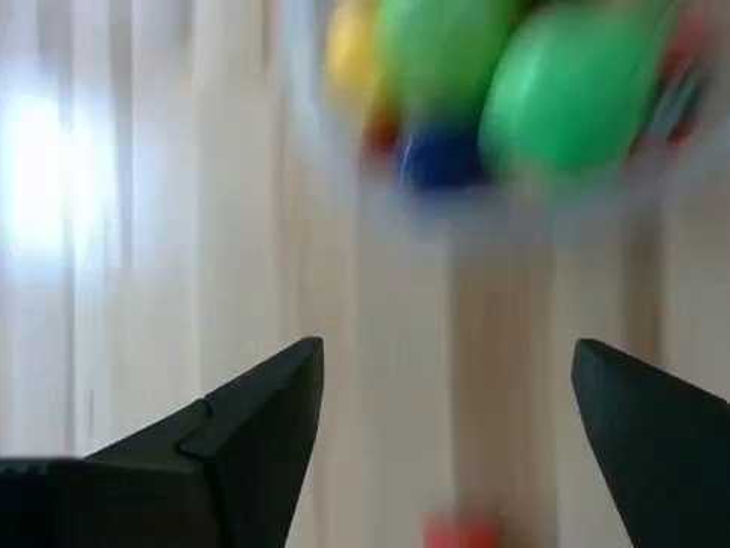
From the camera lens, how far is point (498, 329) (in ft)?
0.71

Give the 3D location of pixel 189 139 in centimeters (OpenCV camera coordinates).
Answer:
(-9.7, -7.5, 28.4)

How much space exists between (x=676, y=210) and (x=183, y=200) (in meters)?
0.25

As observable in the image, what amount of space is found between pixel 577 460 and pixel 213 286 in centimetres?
20.4

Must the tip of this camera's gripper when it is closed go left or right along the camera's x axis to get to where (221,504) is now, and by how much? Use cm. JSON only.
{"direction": "left", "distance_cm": 3.9}

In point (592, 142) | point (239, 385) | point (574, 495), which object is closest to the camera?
point (239, 385)

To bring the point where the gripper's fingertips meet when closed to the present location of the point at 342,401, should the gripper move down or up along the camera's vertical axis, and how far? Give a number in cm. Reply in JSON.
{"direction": "down", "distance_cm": 4.4}

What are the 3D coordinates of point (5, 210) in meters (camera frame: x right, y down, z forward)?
(-0.231, -0.041, 0.340)

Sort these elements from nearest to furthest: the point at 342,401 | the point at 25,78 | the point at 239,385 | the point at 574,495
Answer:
the point at 239,385
the point at 574,495
the point at 342,401
the point at 25,78

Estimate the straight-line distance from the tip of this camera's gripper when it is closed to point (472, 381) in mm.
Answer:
124

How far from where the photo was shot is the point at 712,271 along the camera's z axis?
0.592 feet

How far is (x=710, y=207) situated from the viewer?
0.593ft

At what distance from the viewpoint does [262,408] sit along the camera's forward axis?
0.07m

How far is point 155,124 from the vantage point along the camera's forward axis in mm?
293

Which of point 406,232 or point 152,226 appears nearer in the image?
point 406,232

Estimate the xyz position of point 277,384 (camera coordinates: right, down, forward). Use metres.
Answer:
(-0.014, 0.018, 0.081)

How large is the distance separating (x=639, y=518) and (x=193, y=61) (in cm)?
29.5

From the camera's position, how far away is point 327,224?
0.25m

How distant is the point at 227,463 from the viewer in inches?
2.47

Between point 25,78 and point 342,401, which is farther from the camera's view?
point 25,78

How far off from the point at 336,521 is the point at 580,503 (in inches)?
4.75

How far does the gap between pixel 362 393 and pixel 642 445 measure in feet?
0.59

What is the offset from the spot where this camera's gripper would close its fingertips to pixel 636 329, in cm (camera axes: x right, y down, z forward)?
(9.1, 0.3, 8.4)

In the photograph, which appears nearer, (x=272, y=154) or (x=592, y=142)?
(x=592, y=142)

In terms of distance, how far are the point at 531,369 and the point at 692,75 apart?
13.5 cm

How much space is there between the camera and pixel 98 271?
310mm

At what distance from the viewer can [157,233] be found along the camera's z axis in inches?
11.53
